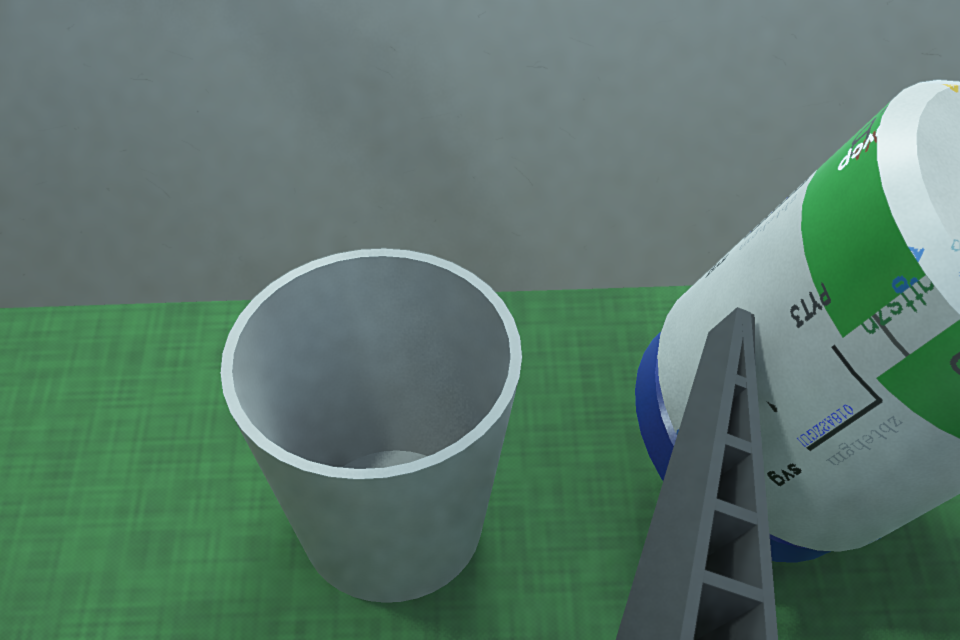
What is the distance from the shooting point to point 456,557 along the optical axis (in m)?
0.385

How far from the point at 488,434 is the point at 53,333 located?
0.203 metres

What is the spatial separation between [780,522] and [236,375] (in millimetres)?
150

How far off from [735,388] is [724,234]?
51.7 centimetres

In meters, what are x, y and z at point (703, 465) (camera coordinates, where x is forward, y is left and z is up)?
(0.288, -0.049, -0.032)

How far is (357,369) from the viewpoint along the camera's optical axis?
0.400 m

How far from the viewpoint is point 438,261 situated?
373 millimetres

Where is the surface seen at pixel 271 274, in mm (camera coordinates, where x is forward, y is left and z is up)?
(826, 131, 29)

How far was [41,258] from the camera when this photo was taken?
2.655ft

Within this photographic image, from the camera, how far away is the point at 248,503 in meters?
0.417

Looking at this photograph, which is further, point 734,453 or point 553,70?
point 553,70

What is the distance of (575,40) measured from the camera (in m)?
0.699

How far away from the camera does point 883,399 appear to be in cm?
30.3

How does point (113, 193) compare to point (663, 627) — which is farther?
point (113, 193)

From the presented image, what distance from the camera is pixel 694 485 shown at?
287mm

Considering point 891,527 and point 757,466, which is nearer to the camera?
point 757,466

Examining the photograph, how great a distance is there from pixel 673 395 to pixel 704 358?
0.033 m

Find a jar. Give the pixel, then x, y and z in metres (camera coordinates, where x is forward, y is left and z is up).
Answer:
(842, 335), at (0.303, -0.084, -0.004)
